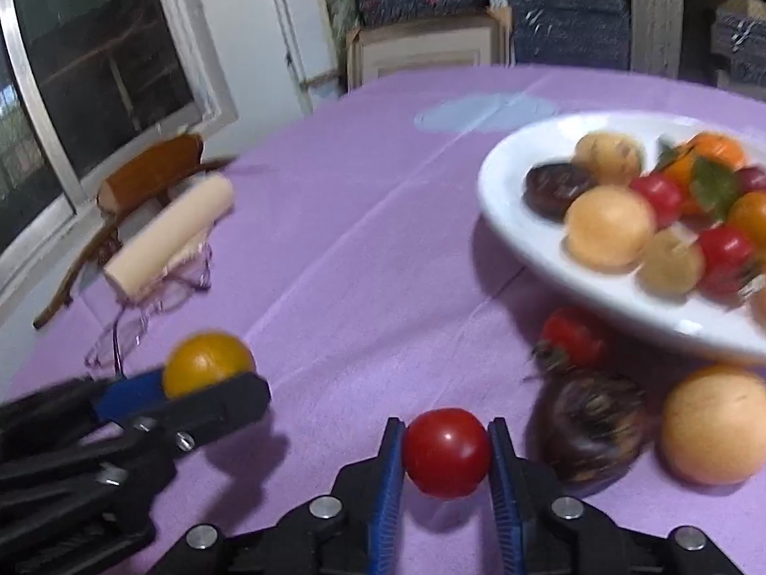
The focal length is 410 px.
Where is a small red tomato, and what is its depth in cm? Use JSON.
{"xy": [444, 443], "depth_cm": 10.5}
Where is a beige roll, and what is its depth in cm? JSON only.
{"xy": [194, 212], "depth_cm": 30.6}
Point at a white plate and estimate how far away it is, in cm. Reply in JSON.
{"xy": [684, 323], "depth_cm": 11.6}
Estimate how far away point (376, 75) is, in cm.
131.6
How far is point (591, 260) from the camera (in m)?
0.181
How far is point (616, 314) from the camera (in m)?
0.132
